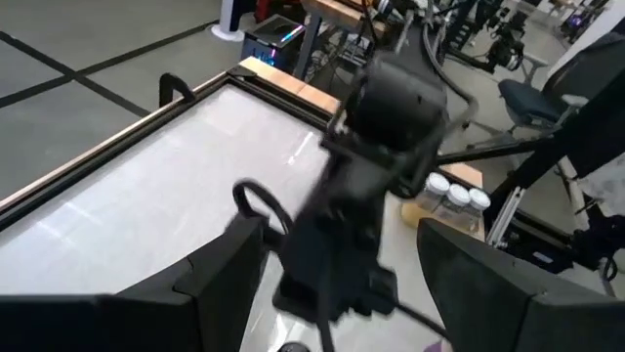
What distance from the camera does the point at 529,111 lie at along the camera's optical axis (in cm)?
263.8

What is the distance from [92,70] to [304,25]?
143.5cm

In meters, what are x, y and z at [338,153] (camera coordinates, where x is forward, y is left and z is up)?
(0.231, -0.017, 0.019)

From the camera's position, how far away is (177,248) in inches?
18.88

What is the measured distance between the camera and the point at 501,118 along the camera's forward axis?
335.0 cm

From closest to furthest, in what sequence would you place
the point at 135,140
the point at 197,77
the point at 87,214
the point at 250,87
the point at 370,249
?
the point at 370,249 → the point at 87,214 → the point at 135,140 → the point at 250,87 → the point at 197,77

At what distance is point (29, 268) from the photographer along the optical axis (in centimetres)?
40.1

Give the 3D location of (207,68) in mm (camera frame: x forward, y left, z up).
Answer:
(2467, 838, 860)

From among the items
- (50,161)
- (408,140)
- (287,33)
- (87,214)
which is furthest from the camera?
(287,33)

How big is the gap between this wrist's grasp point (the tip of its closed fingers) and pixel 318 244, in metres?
0.089

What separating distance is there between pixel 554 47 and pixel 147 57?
454.9 cm

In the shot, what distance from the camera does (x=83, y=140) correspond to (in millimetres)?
1641

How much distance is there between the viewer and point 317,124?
2.645ft

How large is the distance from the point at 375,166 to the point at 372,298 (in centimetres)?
14.5

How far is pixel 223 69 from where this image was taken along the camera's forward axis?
2.521 metres

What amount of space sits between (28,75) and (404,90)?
8.039ft

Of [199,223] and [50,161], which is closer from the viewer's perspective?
[199,223]

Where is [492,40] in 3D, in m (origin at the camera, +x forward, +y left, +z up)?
(1.826, -1.037, 0.806)

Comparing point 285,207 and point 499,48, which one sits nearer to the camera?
point 285,207

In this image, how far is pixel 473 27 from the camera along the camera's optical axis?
1.773 m

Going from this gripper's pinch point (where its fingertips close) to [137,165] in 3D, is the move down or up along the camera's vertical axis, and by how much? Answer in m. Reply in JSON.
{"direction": "up", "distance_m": 0.043}

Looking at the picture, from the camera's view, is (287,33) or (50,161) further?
(287,33)

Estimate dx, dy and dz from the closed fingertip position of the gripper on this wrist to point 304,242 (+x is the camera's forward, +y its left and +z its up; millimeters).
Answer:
(87, 17, -20)

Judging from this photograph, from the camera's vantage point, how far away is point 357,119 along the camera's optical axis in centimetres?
23.1

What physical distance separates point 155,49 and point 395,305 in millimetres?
2748

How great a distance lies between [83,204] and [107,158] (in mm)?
99

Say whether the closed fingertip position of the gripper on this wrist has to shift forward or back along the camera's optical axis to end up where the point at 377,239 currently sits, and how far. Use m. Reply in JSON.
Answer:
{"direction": "forward", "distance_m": 0.086}
